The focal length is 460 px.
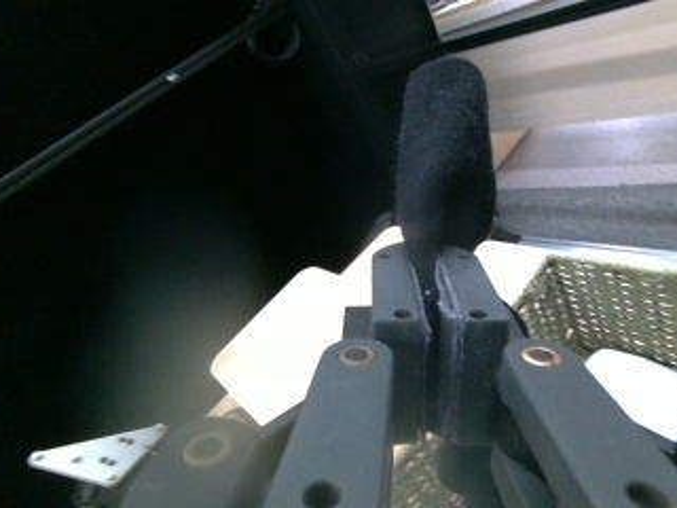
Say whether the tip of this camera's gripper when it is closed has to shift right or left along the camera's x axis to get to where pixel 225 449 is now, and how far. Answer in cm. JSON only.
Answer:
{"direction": "left", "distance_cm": 3.2}

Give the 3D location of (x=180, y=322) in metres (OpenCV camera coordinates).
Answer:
(-0.468, 0.206, 1.423)

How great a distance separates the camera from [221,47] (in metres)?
1.38

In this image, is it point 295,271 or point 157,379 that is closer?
point 157,379

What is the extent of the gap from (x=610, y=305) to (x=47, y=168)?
4.154 feet

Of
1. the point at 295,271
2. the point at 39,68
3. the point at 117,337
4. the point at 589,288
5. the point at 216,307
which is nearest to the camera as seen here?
the point at 589,288

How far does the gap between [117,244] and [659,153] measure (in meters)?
1.77

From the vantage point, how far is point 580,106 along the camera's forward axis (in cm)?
144.8

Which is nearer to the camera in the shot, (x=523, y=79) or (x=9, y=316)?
(x=9, y=316)

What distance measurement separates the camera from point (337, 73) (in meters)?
1.55

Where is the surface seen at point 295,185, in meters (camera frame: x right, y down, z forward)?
(-0.143, -0.233, 1.578)

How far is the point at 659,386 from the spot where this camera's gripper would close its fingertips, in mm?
336

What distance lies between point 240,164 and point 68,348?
2.268 ft

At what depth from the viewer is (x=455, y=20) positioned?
1277 mm

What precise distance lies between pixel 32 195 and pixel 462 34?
1152mm

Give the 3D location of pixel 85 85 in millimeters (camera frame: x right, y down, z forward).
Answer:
(-640, -429, 1224)

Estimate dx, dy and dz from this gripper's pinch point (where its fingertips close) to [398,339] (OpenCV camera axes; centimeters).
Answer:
(-0.9, 0.9, -3.3)

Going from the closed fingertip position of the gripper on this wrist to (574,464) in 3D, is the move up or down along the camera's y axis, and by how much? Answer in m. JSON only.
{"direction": "down", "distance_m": 0.017}

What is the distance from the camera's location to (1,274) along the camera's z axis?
117.1 centimetres

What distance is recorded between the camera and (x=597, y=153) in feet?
5.64

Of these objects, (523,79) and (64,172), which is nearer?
(64,172)

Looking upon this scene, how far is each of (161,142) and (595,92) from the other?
1.32 metres

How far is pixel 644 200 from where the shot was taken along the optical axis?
140.4 cm

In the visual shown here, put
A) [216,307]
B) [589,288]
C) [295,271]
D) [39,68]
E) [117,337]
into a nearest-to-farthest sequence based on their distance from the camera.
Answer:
[589,288] → [39,68] → [117,337] → [216,307] → [295,271]

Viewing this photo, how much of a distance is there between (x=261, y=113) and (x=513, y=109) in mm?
903

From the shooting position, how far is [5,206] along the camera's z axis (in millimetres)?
1157

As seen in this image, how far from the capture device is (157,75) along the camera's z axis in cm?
131.1
